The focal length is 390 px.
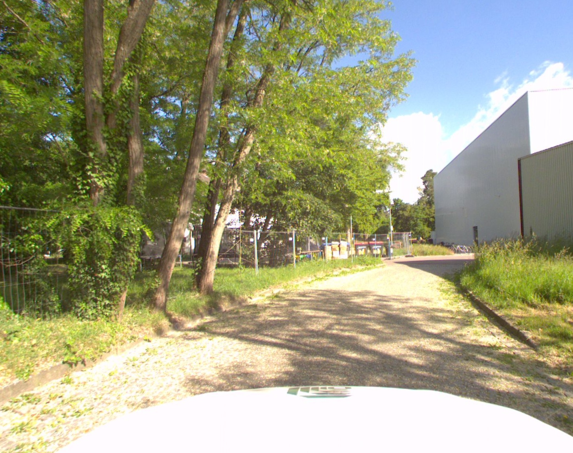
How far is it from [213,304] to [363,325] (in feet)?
13.2

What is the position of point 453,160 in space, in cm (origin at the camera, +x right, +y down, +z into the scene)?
(2797, -1079, 6399)

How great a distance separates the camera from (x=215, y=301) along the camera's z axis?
965cm

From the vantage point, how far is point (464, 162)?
187 ft

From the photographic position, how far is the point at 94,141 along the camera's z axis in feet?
18.8

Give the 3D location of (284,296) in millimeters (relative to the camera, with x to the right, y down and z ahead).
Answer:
(-8, 1992, 11228)

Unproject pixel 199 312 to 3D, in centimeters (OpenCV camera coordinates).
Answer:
(-186, 186, 869)

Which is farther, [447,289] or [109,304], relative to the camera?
[447,289]

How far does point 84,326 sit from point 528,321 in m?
7.14

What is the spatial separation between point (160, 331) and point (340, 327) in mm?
3240

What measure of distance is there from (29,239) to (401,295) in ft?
27.7

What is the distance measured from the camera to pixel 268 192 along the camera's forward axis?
61.3 feet

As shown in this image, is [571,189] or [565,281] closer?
[565,281]

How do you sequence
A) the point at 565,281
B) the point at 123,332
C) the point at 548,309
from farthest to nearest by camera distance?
1. the point at 565,281
2. the point at 548,309
3. the point at 123,332

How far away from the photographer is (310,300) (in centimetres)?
1043

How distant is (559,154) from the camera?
16.6 metres

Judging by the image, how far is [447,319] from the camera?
288 inches

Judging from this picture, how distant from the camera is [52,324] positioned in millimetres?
6080

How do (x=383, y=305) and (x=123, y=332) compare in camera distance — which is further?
(x=383, y=305)

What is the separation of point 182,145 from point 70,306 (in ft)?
12.1

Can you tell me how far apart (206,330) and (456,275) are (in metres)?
11.2

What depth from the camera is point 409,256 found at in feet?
104

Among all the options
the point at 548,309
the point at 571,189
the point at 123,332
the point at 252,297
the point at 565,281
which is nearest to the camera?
the point at 123,332
